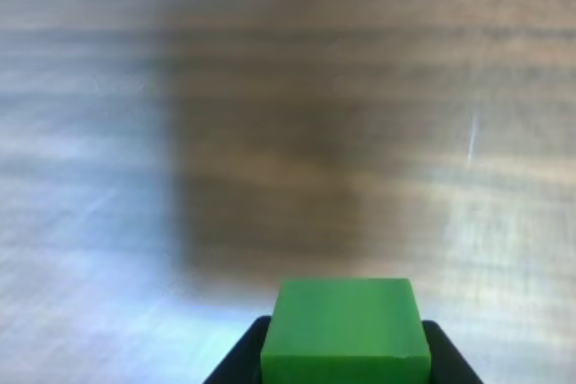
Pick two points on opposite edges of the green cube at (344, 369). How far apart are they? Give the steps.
Physical size ≈ 2.7 cm
Edges: (262, 369), (430, 369)
Size in the image = 430 − 262 = 168 px
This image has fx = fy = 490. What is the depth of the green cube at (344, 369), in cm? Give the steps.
Depth = focal length × physical size ÷ size in the image = 490 × 2.7 ÷ 168 = 7.9 cm
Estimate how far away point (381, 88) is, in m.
0.124
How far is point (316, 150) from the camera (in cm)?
12.5
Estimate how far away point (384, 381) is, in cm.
7.8
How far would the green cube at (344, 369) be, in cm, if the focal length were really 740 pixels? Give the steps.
Depth = focal length × physical size ÷ size in the image = 740 × 2.7 ÷ 168 = 11.9 cm
